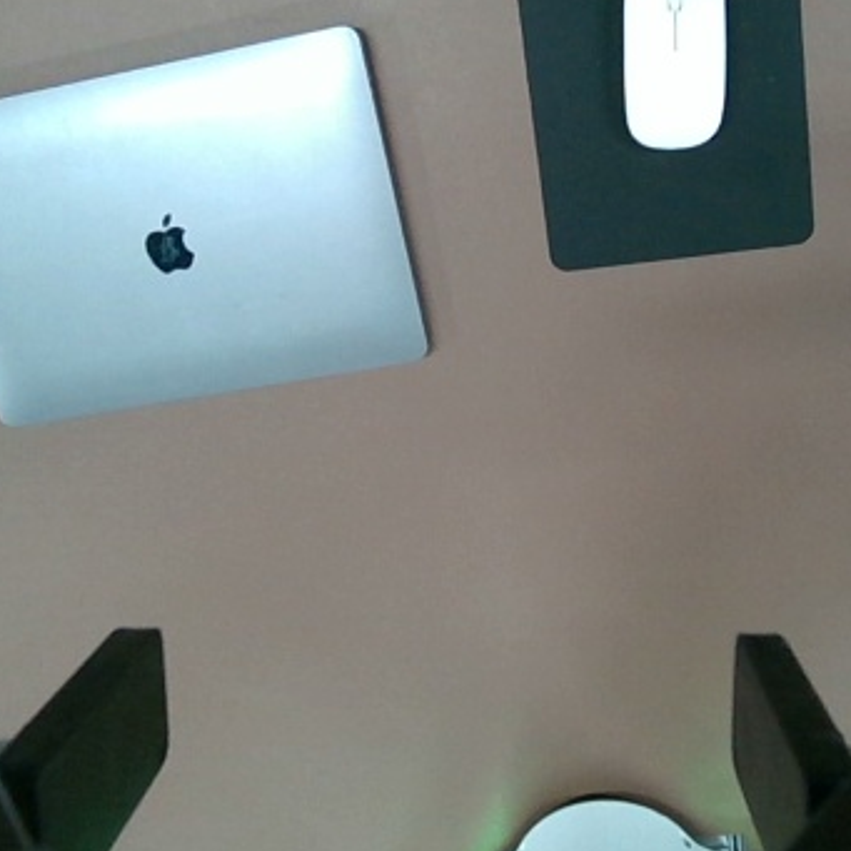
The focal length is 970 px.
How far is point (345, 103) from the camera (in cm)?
58.8
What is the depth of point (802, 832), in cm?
10.4
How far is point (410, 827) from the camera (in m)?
0.742
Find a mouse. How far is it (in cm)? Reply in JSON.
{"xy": [677, 51], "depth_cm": 55.5}
